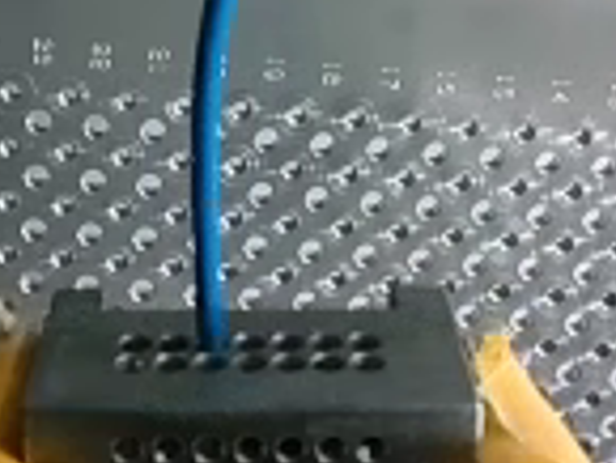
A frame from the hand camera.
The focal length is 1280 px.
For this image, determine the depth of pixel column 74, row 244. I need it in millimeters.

455 mm.

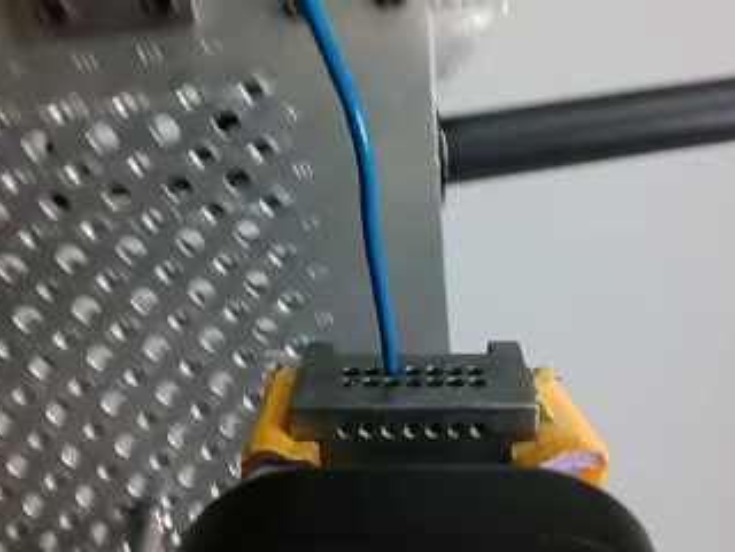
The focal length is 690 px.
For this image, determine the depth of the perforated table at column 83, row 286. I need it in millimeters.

248 mm.

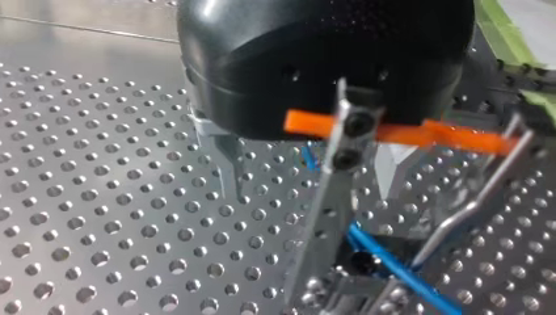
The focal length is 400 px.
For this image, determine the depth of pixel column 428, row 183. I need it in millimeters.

281 mm.

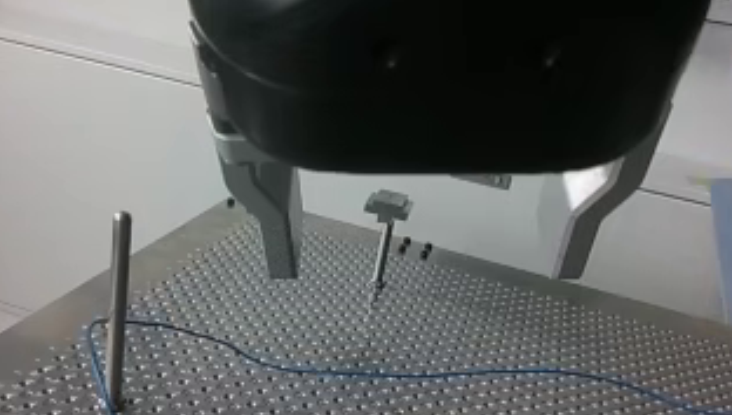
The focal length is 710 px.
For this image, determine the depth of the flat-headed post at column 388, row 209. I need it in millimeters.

722 mm.

